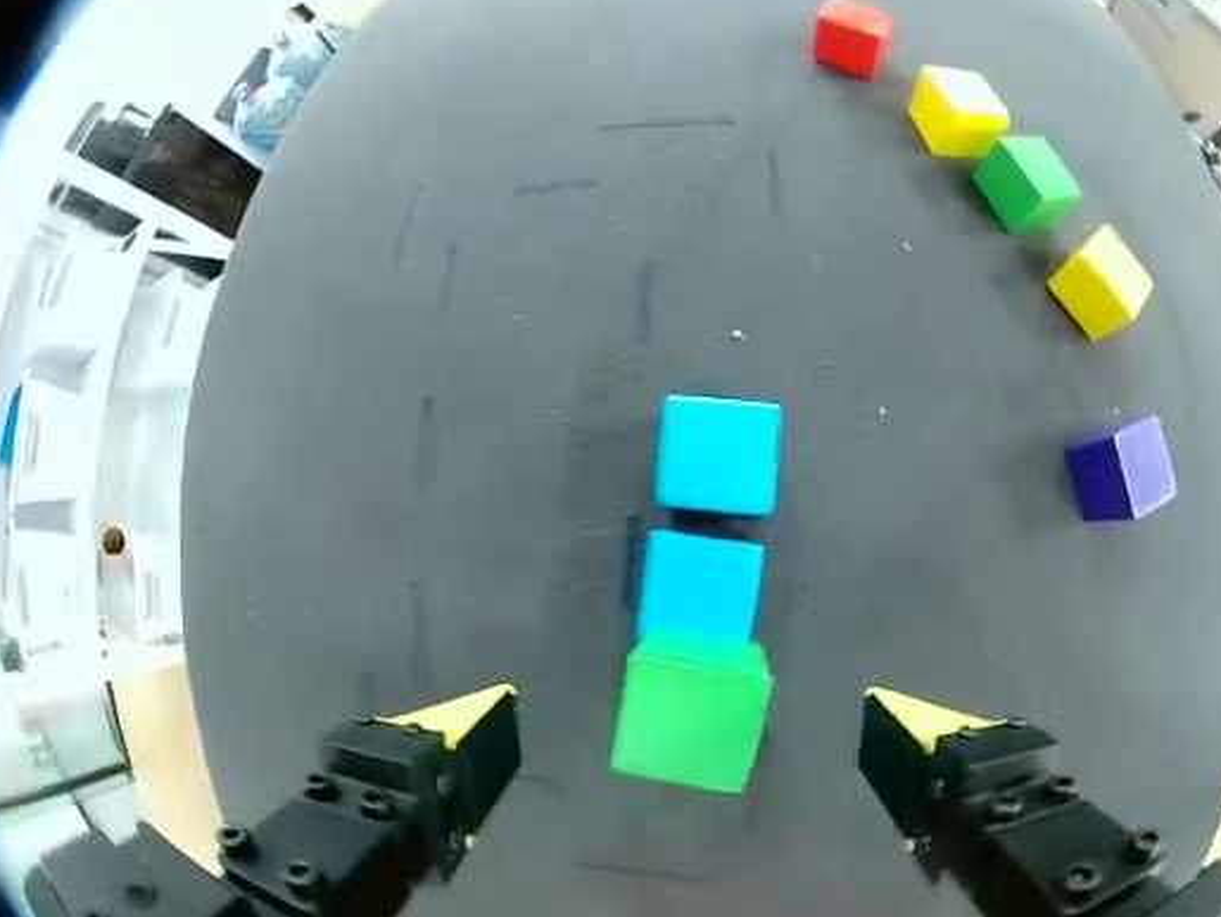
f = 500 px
[request] how wide is the blue cubes seen at (718,452), more than 1cm?
[reply] yes
[request] How much distance lies between the blue cubes seen at (718,452) and the green cube seen at (694,711), point to point? Use cm.
[reply] 6.5cm
[request] i need the depth for the green cube seen at (694,711)
Use cm.
[reply] 10.1cm
